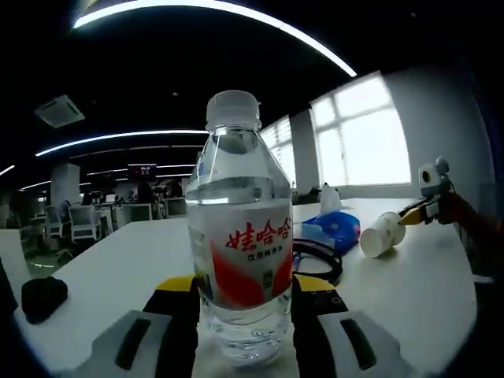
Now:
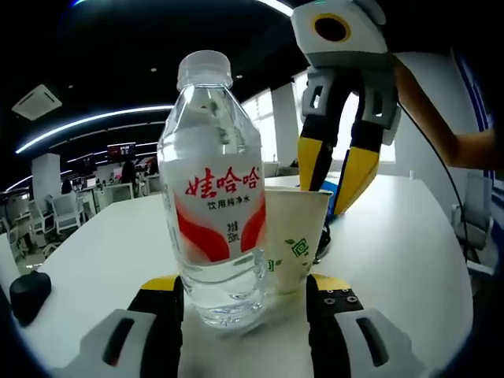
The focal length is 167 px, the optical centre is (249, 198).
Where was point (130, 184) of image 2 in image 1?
[149, 205]
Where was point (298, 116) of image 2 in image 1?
[316, 142]
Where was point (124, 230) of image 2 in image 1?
[143, 253]
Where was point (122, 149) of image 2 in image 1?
[143, 169]
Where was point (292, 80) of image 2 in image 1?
[309, 106]
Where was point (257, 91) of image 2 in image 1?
[276, 119]
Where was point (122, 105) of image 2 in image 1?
[144, 127]
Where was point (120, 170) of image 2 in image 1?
[137, 187]
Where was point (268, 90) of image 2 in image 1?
[286, 117]
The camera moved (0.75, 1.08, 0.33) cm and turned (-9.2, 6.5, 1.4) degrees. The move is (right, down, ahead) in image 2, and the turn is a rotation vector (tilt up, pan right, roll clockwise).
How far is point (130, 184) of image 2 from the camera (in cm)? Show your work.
Same point in image 1: (149, 205)
Lens distortion: too large to triangulate
Depth by eye ≈ 188.0 cm
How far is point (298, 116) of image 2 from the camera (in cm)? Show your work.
Same point in image 1: (316, 142)
Lens distortion: too large to triangulate
Depth by eye ≈ 273.3 cm
